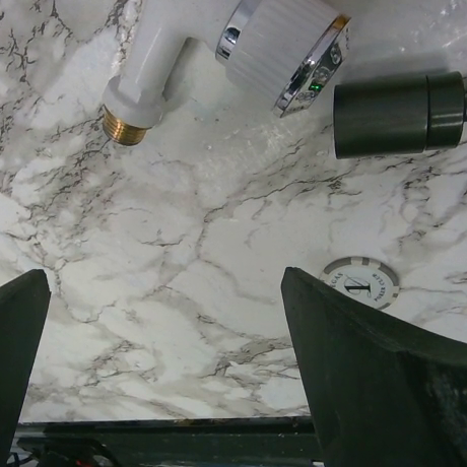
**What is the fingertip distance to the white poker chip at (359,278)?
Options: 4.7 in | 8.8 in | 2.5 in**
4.7 in

